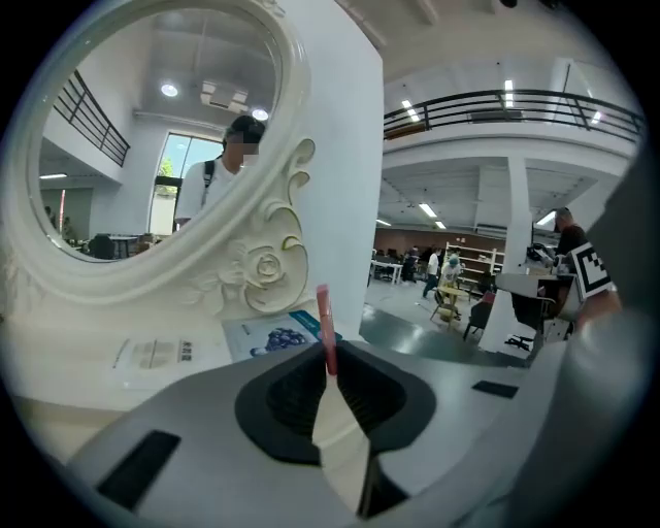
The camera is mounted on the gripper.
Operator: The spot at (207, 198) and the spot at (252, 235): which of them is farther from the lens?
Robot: The spot at (252, 235)
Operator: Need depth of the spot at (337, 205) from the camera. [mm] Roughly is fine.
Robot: 383 millimeters
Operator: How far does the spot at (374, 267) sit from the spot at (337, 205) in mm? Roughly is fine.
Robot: 5623 millimeters
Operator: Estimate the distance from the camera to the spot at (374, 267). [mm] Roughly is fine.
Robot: 5717 millimeters
